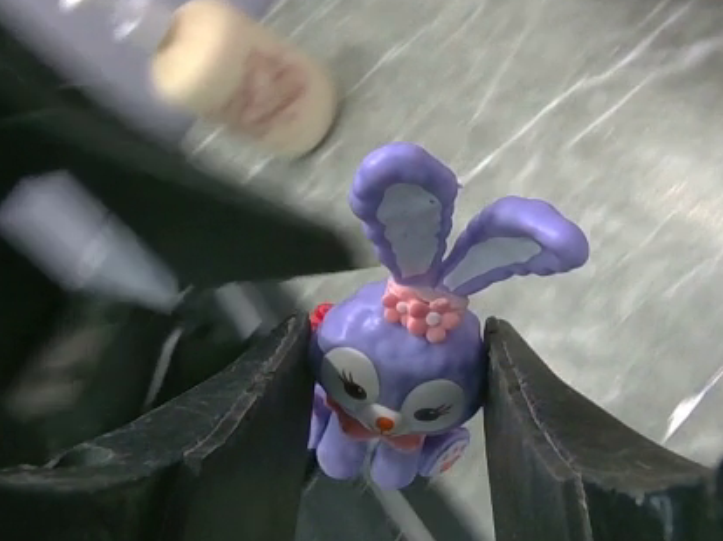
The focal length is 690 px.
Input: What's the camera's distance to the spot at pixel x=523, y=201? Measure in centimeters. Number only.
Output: 10.5
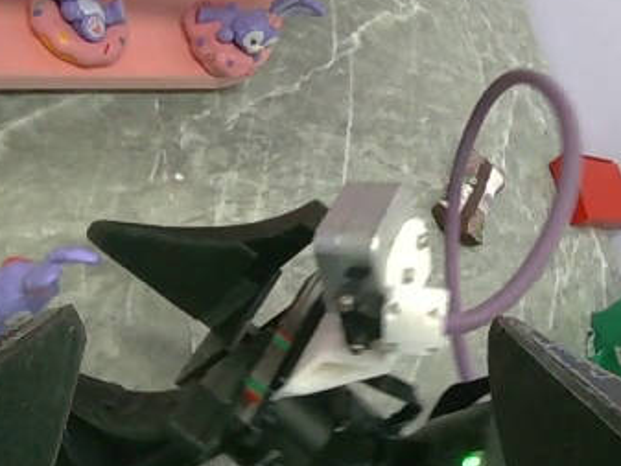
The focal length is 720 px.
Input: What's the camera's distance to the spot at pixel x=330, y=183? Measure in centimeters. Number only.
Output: 59.2
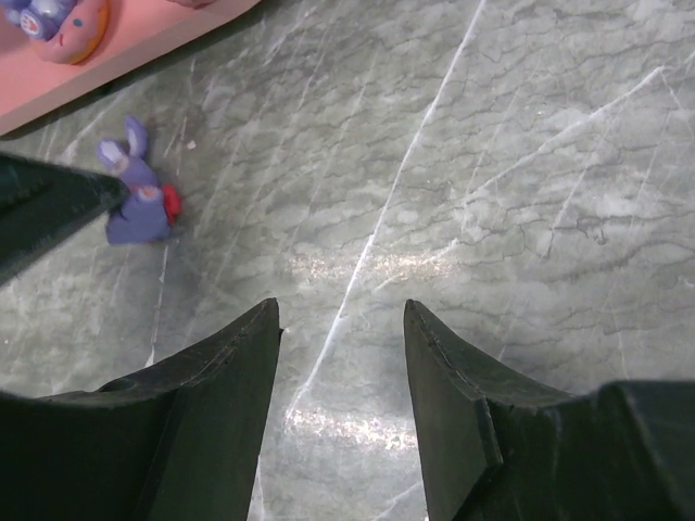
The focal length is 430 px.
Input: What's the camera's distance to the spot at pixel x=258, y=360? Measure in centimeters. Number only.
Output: 11.8
